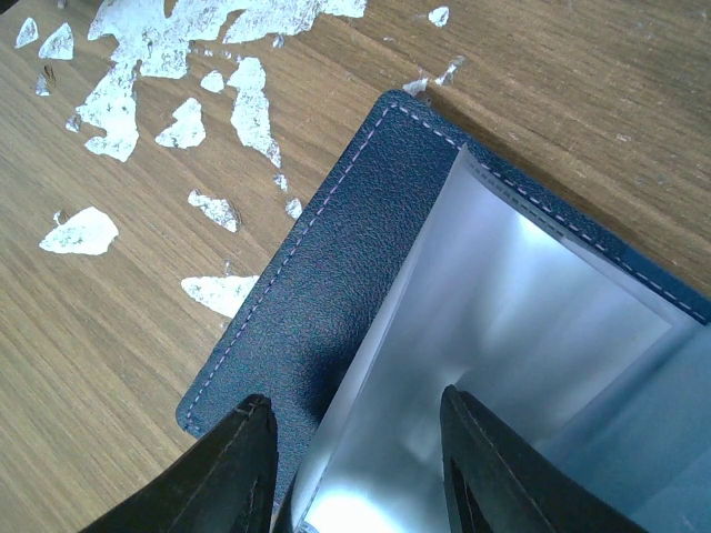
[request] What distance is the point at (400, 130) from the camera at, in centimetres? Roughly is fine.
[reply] Close to 10 cm.
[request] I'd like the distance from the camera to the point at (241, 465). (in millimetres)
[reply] It's roughly 73 mm from the lens.
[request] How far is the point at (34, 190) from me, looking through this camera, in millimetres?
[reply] 150 mm, roughly.
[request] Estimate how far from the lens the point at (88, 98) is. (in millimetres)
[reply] 139 mm.
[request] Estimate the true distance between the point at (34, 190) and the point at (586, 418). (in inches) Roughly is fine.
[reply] Approximately 7 in.
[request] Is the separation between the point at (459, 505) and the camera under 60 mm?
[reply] No.
